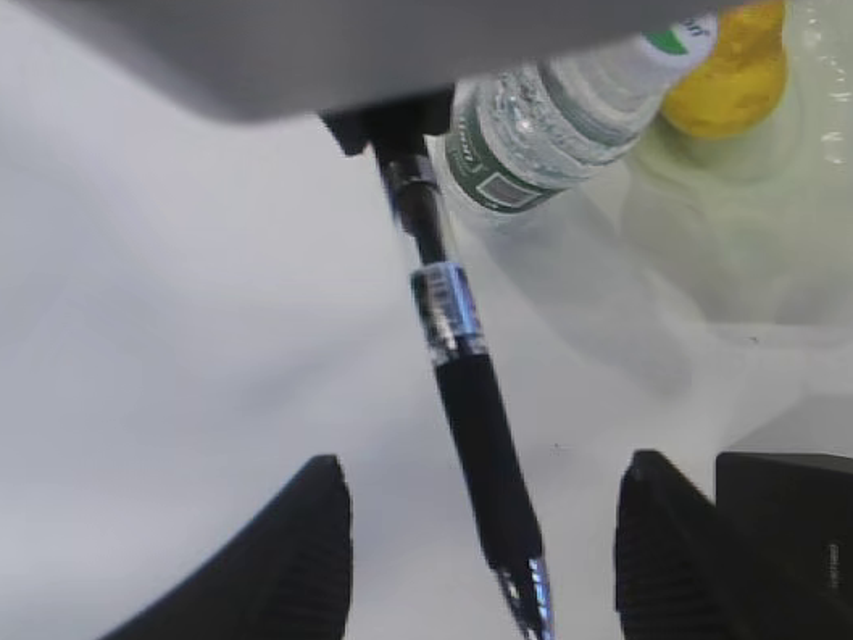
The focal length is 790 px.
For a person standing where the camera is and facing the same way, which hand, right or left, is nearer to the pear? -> right
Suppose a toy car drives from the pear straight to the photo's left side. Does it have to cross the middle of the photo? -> yes
